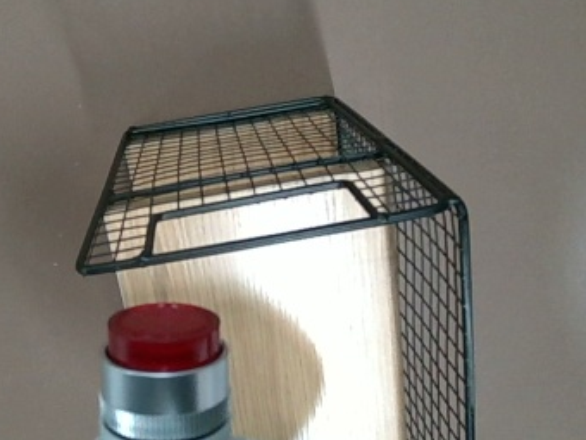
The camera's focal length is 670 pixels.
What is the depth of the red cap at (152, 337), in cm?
13.8
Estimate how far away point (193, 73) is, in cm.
48.0
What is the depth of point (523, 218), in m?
0.529
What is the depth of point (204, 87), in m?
0.484
